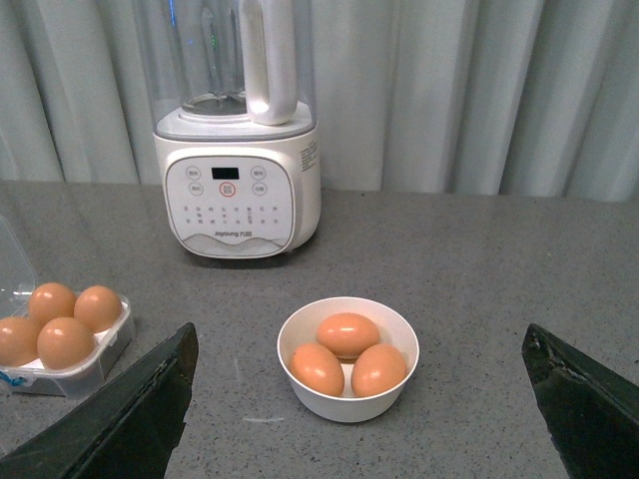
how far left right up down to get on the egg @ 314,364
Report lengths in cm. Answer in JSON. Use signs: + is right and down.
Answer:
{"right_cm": -1.4, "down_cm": 17.4}
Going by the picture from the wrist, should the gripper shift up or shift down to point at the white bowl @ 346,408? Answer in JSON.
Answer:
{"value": "down"}
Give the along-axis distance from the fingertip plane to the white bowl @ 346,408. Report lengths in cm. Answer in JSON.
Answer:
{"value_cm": 12.3}
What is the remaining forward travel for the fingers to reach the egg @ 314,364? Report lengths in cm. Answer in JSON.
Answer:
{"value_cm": 15.3}
